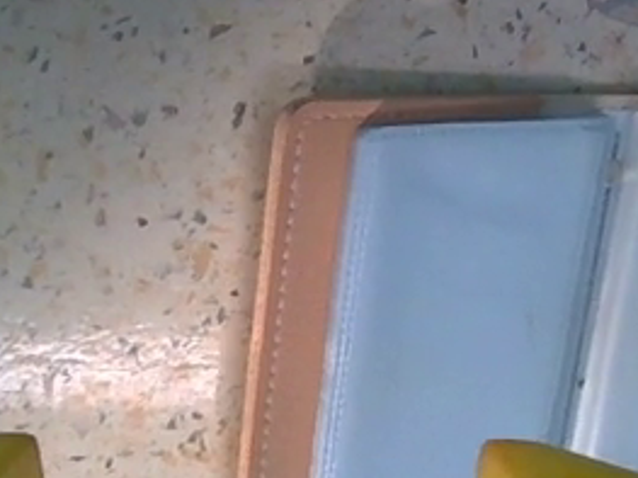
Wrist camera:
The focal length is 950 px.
The difference in camera distance, the spot at pixel column 547, row 163 minus the spot at pixel column 32, row 40, is 46 mm.
From the look of it, the spot at pixel column 600, row 270 is 195 mm from the camera.
The image puts the spot at pixel column 602, row 328 at a depth of 203 mm.
Compared with the spot at pixel column 13, row 49, the spot at pixel column 348, row 129 is farther from the lens by 28 mm.
The depth at the spot at pixel column 406, row 95 is 169 mm.
